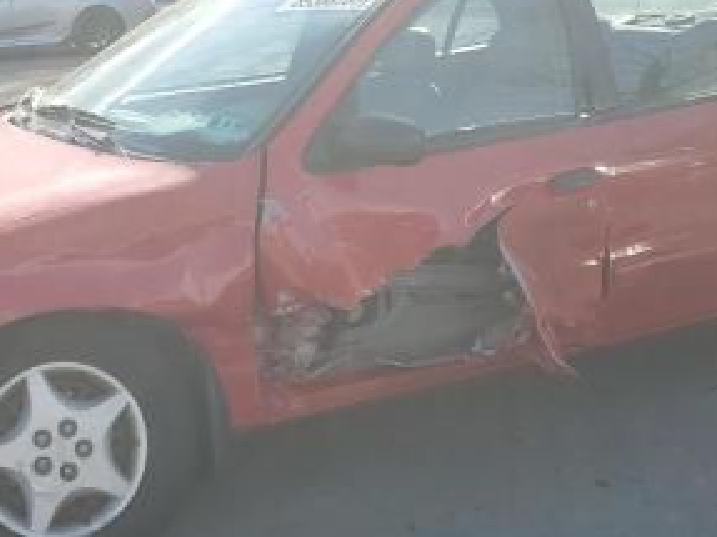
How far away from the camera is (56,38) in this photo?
1553cm

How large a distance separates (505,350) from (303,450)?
2.34 feet

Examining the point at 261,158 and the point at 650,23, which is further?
the point at 650,23

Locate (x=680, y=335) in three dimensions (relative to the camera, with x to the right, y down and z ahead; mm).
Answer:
(1229, 257, 4963)

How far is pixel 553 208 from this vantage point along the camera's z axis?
3.71 meters

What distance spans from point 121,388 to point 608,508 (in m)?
1.42

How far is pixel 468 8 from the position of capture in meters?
3.82

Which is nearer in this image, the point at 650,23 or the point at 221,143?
the point at 221,143

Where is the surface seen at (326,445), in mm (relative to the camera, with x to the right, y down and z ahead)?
(-105, 560, 3999)

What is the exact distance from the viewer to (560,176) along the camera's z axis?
3713 mm

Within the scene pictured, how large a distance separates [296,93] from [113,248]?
72cm

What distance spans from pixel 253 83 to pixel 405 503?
128 centimetres

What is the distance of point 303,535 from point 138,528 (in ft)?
1.61

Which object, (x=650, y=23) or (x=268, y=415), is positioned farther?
(x=650, y=23)

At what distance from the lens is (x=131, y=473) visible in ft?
10.3

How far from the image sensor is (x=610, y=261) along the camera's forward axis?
386 cm

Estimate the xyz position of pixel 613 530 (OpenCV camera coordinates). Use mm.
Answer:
(678, 702, 3461)

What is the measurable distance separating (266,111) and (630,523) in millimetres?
1494

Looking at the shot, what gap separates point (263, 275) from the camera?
3255 mm

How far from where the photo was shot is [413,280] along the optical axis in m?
3.72

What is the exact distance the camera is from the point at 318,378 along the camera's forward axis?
11.3 ft
